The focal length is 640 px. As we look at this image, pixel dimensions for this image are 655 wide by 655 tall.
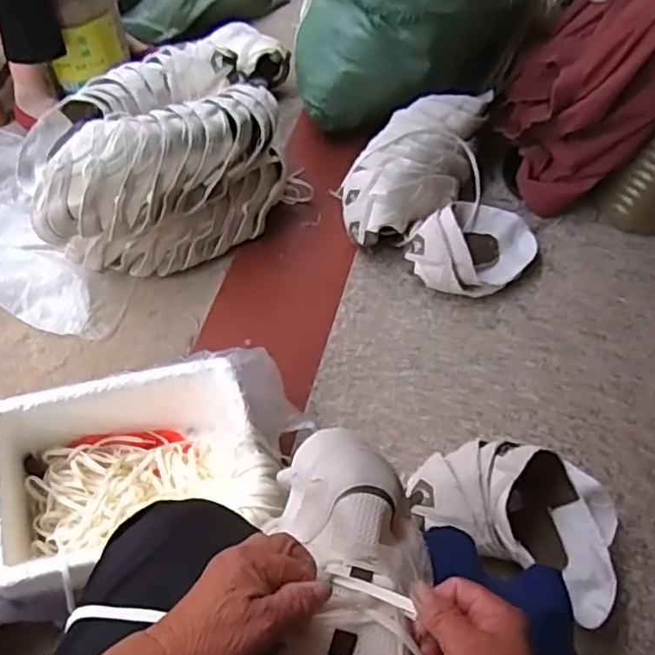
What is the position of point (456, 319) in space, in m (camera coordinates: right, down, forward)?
(0.223, -0.008, 1.174)

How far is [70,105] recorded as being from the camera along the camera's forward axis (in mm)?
1141

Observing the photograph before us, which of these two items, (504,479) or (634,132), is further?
(634,132)

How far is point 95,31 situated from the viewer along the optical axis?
4.568ft

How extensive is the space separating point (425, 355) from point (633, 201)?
54.4cm

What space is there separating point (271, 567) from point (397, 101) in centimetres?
118.7

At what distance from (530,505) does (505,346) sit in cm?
33.1

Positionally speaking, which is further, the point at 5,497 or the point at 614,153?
the point at 614,153

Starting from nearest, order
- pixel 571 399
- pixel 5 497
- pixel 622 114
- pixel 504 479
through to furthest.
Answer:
pixel 5 497 < pixel 504 479 < pixel 571 399 < pixel 622 114

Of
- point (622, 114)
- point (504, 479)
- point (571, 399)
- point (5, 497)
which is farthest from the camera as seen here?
point (622, 114)

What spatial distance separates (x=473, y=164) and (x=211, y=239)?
0.522 m

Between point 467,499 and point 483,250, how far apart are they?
1.827ft

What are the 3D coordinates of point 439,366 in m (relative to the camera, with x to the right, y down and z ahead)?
(0.185, 0.070, 1.108)

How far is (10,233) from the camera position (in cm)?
121.1

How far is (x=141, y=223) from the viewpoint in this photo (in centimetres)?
106.4

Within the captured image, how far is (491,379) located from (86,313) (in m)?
0.714

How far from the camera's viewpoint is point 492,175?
1.435 m

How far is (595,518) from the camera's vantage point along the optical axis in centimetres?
90.9

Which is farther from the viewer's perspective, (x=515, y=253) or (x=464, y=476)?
(x=515, y=253)

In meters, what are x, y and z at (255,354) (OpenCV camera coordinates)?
(-0.103, 0.039, 0.893)

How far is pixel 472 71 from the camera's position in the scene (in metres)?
1.508

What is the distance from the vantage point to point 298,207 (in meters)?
1.296

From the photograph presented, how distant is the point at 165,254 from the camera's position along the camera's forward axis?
1167 millimetres
